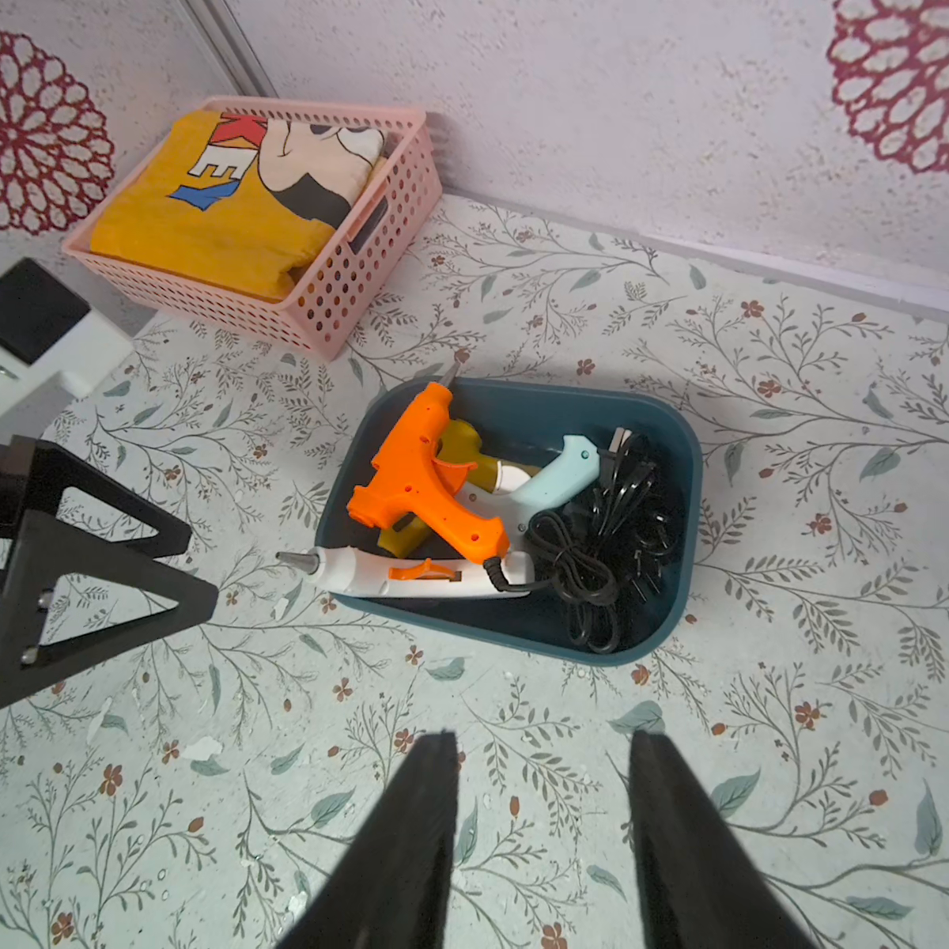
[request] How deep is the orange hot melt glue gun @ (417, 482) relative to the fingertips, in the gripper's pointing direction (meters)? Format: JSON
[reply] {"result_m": 0.233}
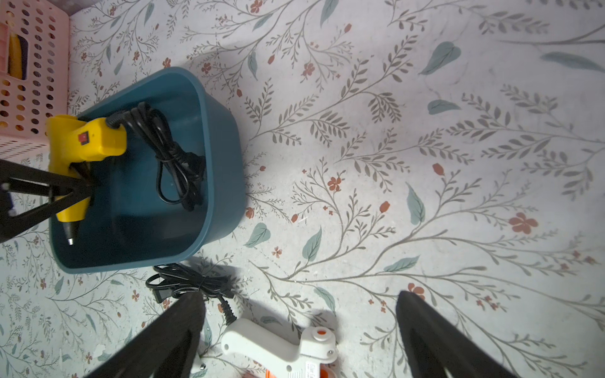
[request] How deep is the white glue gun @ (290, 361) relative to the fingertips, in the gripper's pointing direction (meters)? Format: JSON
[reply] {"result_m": 0.038}
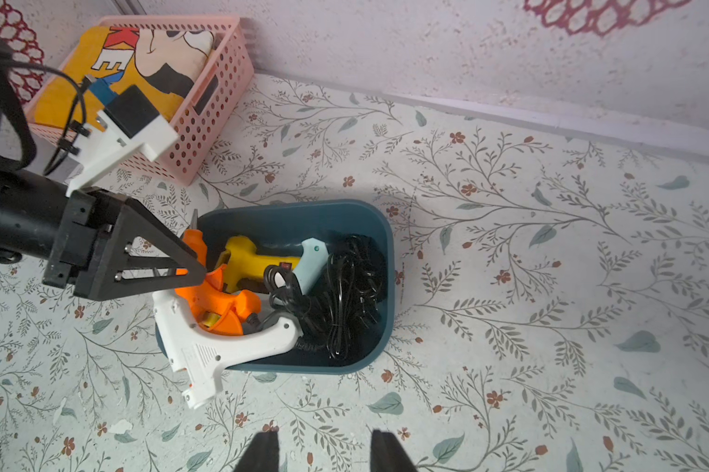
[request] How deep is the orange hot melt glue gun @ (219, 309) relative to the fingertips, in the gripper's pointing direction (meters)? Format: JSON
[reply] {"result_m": 0.203}
